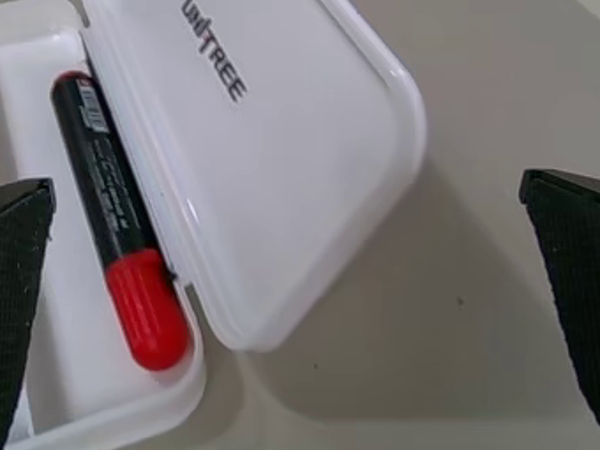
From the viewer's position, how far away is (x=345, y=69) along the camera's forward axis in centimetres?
15.8

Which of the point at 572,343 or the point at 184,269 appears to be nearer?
the point at 572,343

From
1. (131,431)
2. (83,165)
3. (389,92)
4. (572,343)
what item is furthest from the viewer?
(83,165)

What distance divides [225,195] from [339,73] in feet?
0.18

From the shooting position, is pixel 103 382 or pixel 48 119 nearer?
pixel 103 382

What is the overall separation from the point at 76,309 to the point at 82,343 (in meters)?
0.01

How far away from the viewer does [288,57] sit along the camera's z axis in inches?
6.89

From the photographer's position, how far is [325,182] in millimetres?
163

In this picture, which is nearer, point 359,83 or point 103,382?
point 359,83

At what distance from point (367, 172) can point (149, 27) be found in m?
0.12

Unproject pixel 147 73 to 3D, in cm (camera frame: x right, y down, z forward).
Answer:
(-5.3, -5.3, 23.6)

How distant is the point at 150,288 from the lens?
198mm

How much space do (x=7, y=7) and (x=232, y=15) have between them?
127 millimetres

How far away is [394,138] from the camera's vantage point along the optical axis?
145 mm

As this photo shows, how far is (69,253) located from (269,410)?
81 millimetres

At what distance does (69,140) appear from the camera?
0.765 feet

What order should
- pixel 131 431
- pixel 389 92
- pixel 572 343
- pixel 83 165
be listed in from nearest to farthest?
pixel 572 343 → pixel 389 92 → pixel 131 431 → pixel 83 165

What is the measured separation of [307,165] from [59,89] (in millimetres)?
122

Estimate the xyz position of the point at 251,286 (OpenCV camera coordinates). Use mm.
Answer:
(-13, 16, 182)

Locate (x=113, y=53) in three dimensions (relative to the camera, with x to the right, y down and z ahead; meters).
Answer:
(-0.069, -0.064, 0.250)

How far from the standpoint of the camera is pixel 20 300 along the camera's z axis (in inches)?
3.32

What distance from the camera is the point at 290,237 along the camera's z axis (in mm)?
172

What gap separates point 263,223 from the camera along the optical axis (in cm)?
18.1
